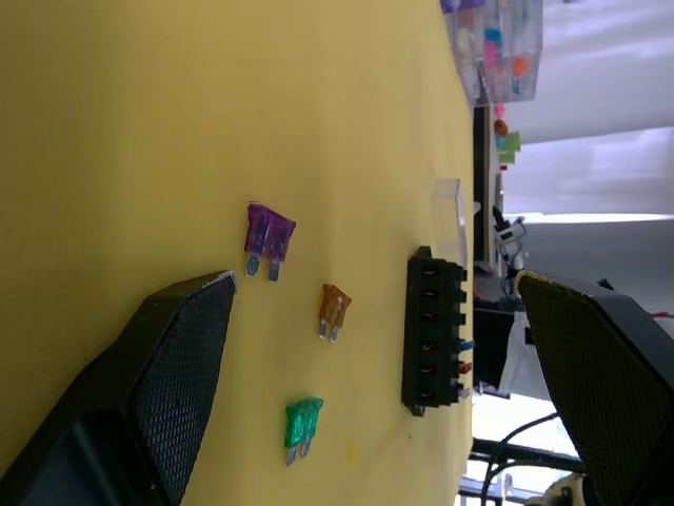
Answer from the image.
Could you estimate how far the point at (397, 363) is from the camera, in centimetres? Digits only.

25.2

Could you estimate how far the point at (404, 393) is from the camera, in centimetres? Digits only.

26.1

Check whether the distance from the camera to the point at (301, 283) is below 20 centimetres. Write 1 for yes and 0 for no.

1

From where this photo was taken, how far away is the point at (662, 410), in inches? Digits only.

2.2

